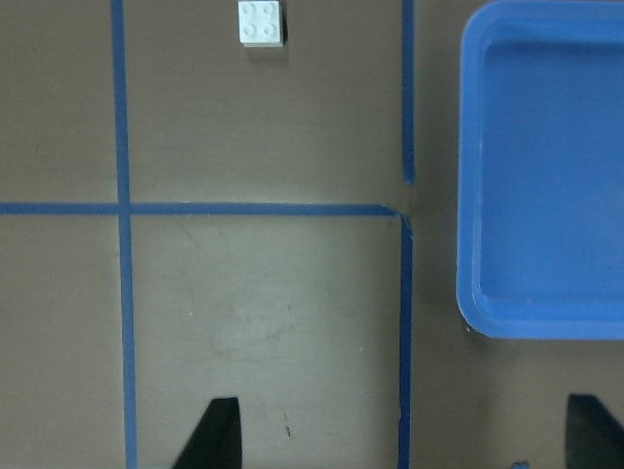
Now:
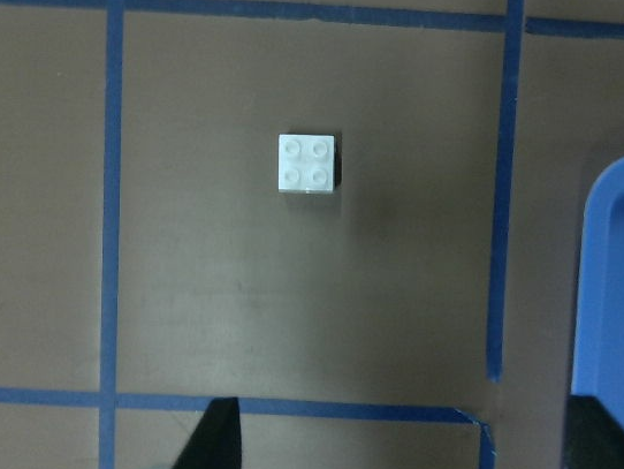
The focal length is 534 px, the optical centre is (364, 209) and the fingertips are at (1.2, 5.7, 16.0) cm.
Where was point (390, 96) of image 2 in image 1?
out of view
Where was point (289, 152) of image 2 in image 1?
[246, 13]
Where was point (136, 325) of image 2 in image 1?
[142, 152]
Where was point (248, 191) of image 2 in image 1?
[218, 46]
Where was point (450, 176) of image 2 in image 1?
[368, 32]
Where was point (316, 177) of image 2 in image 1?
[266, 31]
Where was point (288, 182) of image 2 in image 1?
[246, 36]
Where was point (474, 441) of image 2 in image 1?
[397, 229]
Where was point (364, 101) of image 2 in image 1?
out of view
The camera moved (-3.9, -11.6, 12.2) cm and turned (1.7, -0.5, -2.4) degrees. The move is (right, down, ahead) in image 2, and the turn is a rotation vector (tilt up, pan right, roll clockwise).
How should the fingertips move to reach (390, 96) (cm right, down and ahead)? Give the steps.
In image 1: out of view, so can't triangulate
Depth ≈ 32.6 cm
Right of the camera = (x − centre x) × depth ÷ focal length = (390 − 364) × 32.6 ÷ 534 = 1.6 cm
Down from the camera = (y − centre y) × depth ÷ focal length = (96 − 209) × 32.6 ÷ 534 = -6.9 cm
Offset = (right, down, depth) − fingertips = (1.6, -6.9, 32.6) − (1.2, 5.7, 16.0) = (0.4, -12.6, 16.6) cm
If I closed now, would that point be between the fingertips? no
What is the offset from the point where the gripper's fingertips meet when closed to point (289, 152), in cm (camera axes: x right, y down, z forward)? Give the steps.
In image 1: (246, 13)
Lens distortion: small
Corrected for the turn = (246, 13) rotated by (-1.7, 0.5, 2.4) degrees = (260, 27)
Parallax in y = 27 − 152 = -125 px
Pixels from centre = 27 − 209 = -182 px
Depth = (focal length × move down − pixels from centre × move ahead) ÷ parallax = (534 × (-11.6) − (-182) × 12.2) ÷ (-125) = (-6194.4 − (-2220.4)) ÷ (-125) = -3974 ÷ (-125) = 31.8 cm
Right of the camera = (x − centre x) × depth ÷ focal length = (289 − 364) × 31.8 ÷ 534 = -4.5 cm
Down from the camera = (y − centre y) × depth ÷ focal length = (152 − 209) × 31.8 ÷ 534 = -3.4 cm
Offset = (right, down, depth) − fingertips = (-4.5, -3.4, 31.8) − (1.2, 5.7, 16.0) = (-5.7, -9.1, 15.8) cm
If I closed now, would that point be between the fingertips? no
